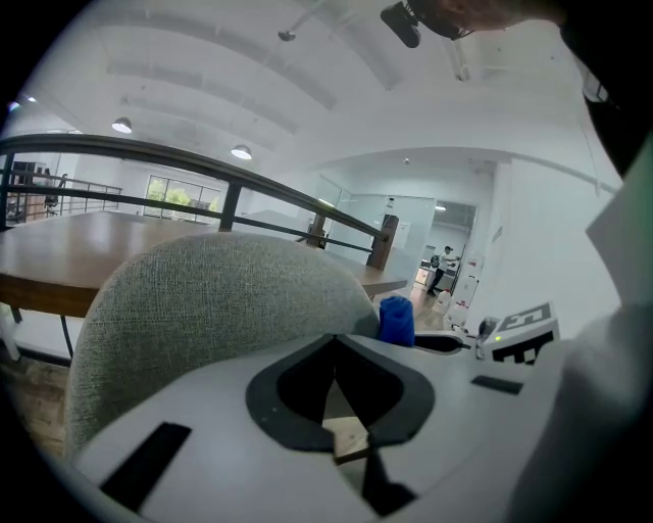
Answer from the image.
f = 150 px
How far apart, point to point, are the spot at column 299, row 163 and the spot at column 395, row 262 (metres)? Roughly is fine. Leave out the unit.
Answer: 3.3
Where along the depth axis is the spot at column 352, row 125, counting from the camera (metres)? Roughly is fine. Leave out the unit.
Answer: 2.2
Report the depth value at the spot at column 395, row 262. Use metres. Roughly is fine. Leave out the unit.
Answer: 3.5
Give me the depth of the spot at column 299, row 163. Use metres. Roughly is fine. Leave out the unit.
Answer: 3.3
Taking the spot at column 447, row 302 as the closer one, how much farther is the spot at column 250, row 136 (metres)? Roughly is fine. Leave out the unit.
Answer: 1.1
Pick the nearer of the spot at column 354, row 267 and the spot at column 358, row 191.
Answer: spot at column 354, row 267
